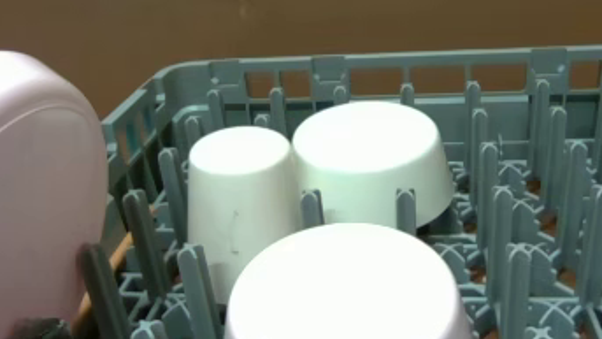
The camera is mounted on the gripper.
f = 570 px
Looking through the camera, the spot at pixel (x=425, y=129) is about 364 mm away.
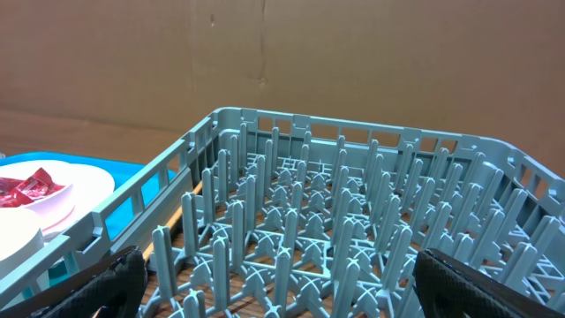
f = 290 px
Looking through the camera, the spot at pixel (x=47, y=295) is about 61 mm away.
